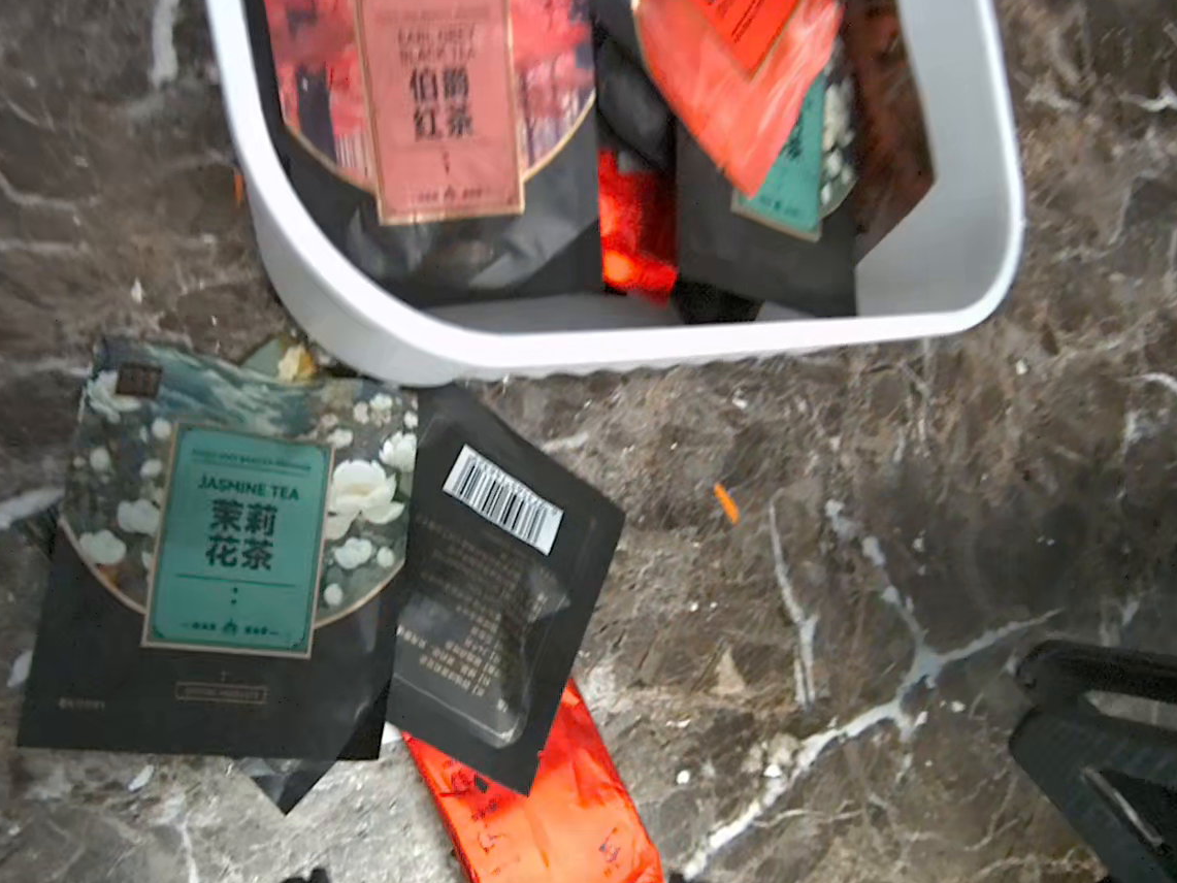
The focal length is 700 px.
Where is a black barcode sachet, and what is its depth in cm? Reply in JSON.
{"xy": [498, 583], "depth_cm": 19.6}
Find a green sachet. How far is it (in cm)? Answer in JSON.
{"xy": [218, 540], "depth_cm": 16.2}
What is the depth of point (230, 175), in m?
0.19
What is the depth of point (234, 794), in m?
0.17
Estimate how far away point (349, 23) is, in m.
0.17
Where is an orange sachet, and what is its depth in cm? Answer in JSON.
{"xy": [543, 864], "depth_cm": 19.3}
